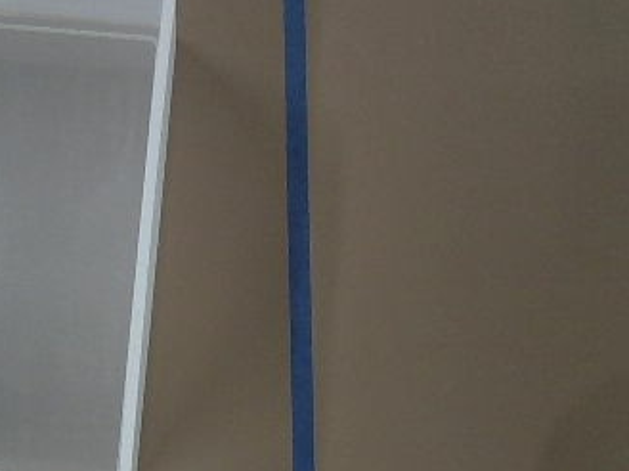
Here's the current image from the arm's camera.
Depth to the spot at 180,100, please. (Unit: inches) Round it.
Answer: 16 inches
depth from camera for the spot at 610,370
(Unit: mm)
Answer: 420 millimetres
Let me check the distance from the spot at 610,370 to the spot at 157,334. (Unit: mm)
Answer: 209 millimetres
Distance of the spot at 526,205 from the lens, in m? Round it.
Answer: 0.42 metres
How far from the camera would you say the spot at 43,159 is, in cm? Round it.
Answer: 40 centimetres
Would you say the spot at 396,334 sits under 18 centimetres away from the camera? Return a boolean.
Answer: False
